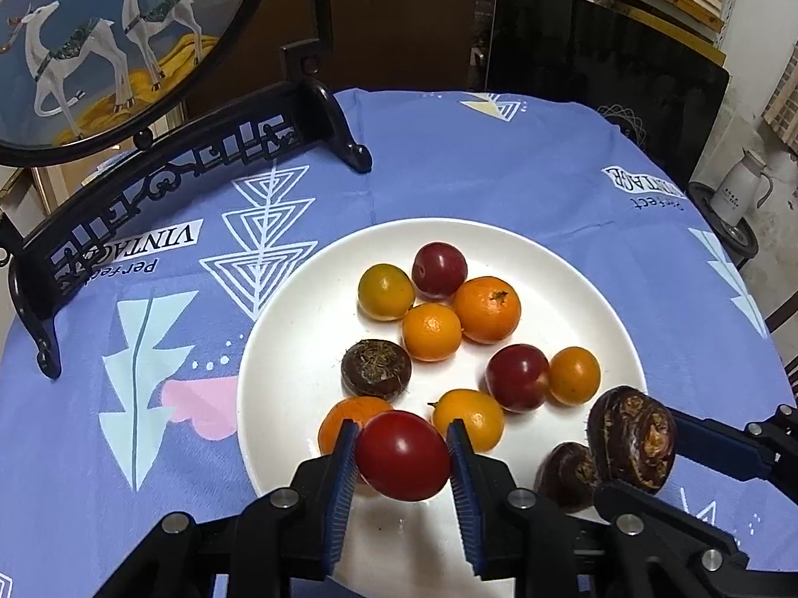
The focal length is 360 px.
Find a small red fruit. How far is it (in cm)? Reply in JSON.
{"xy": [401, 454], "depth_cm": 10.1}
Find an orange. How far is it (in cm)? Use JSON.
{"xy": [486, 303], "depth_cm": 21.6}
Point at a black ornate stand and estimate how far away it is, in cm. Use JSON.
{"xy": [273, 122], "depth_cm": 30.8}
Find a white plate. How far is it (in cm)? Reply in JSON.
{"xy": [404, 558], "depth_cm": 17.0}
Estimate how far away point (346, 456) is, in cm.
9.9
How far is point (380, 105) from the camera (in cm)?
41.2
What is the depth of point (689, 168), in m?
0.984
